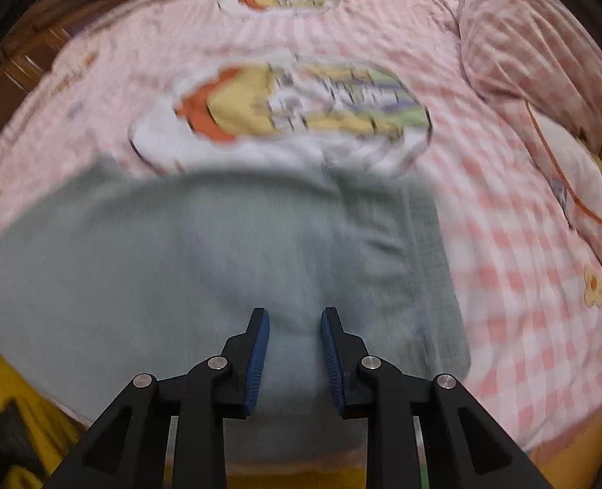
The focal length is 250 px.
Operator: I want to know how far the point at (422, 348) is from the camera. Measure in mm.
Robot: 92
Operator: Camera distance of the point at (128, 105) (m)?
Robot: 0.265
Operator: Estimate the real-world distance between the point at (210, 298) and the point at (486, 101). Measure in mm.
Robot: 388
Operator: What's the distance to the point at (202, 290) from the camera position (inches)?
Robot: 5.2
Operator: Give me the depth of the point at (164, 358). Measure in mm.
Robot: 115
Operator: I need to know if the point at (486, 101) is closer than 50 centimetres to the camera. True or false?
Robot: True
